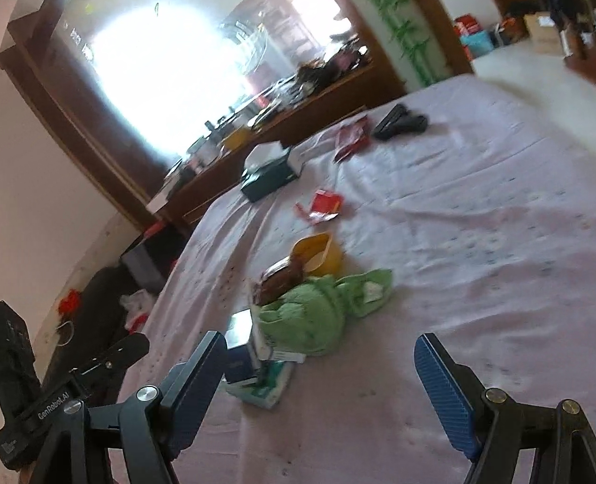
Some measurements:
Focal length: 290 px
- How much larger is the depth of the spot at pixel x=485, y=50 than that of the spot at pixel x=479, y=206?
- Approximately 226.6 cm
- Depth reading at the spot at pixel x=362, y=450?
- Approximately 17.5 cm
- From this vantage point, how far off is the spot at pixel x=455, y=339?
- Approximately 19.4 cm
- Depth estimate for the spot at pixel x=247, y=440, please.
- Approximately 24.2 cm
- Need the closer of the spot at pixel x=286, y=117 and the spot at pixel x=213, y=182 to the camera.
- The spot at pixel x=286, y=117
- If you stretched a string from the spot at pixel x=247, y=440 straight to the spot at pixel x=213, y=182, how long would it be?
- Approximately 102.7 cm
